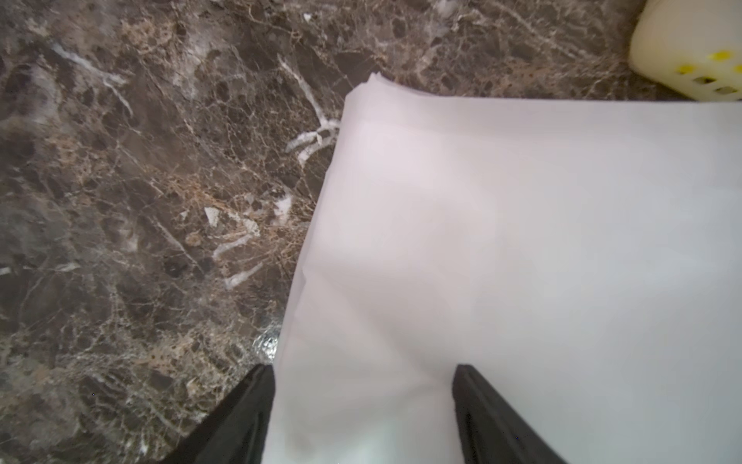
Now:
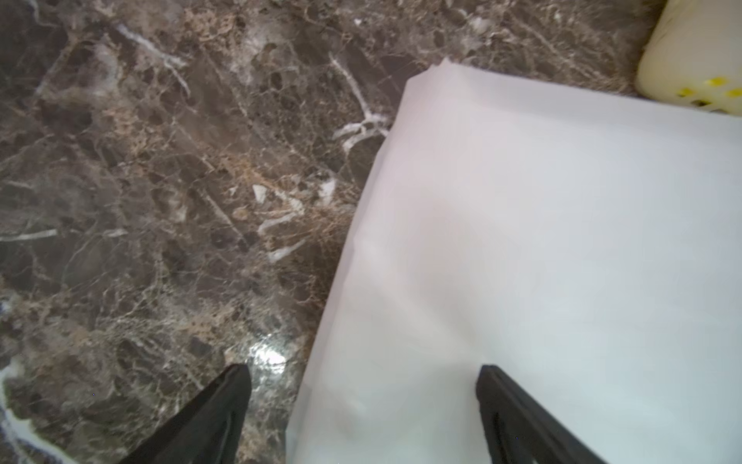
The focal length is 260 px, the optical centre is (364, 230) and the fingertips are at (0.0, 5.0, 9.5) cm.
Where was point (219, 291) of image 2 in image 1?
[177, 322]
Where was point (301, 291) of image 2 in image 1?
[261, 318]
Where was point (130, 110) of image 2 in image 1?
[72, 137]
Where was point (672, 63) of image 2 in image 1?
[665, 39]
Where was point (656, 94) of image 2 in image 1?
[651, 73]
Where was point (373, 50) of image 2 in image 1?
[326, 48]
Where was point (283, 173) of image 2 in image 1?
[235, 192]
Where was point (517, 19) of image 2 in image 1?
out of view
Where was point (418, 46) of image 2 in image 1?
[376, 39]
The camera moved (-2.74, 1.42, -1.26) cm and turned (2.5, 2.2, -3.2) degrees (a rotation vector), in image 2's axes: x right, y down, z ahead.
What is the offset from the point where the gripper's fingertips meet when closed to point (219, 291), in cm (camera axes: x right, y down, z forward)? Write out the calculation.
In image 1: (177, 322)
Lens distortion: small
Without the rotation = (177, 322) rotated by (-2.5, -2.2, 3.2) degrees = (153, 326)
Shift in x = 153 - 219 = -66 px
Pixels from centre = 153 - 364 = -211 px
Depth = (focal length * move right - pixels from centre * move ahead) / shift = (260 * (-2.74) - (-211) * (-1.26)) / (-66) = (-712.4 - 265.86) / (-66) = -978.26 / (-66) = 14.8 cm
Right of the camera ≈ -8.2 cm
Down from the camera ≈ 3.3 cm
From the fingertips = (right, down, depth) - fingertips = (-8.2, 3.3, 14.8) - (0.0, 5.0, 9.5) = (-8.2, -1.7, 5.3) cm
Would the fingertips close on that exact spot? no
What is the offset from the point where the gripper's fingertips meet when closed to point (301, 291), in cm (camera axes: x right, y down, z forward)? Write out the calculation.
In image 1: (261, 318)
Lens distortion: small
Without the rotation = (261, 318) rotated by (-2.5, -2.2, 3.2) degrees = (242, 326)
Shift in x = 242 - 301 = -59 px
Pixels from centre = 242 - 364 = -122 px
Depth = (focal length * move right - pixels from centre * move ahead) / shift = (260 * (-2.74) - (-122) * (-1.26)) / (-59) = (-712.4 - 153.72) / (-59) = -866.12 / (-59) = 14.7 cm
Right of the camera ≈ -3.6 cm
Down from the camera ≈ 3.2 cm
From the fingertips = (right, down, depth) - fingertips = (-3.6, 3.2, 14.7) - (0.0, 5.0, 9.5) = (-3.6, -1.8, 5.2) cm
Would the fingertips close on that exact spot? no
